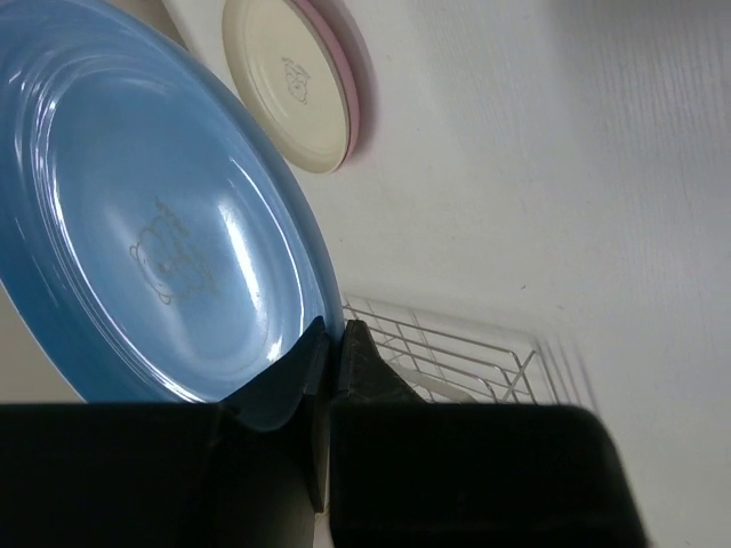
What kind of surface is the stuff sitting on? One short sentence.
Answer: It's all on a white tabletop with a faint wood-grain look.
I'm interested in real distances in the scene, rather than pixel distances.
Distance between pixel (360,62) and pixel (708,61) please
Roughly is fine.
Answer: about 0.27 metres
Compute the depth of the pink plate @ (350,94) in camera coordinates. Roughly is fine.
Answer: about 0.42 metres
Say how far pixel (356,45) is from the pink plate @ (350,94). Roughly is fine.
Answer: about 0.04 metres
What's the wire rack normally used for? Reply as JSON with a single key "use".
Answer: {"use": "holding dishes while they drain and dry"}
need distance pixel (207,271) to pixel (543,188)
Roughly is fine.
Answer: about 0.27 metres
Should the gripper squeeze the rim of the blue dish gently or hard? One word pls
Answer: Gently
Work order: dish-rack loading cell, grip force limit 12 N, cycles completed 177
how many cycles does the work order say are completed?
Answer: 177 cycles
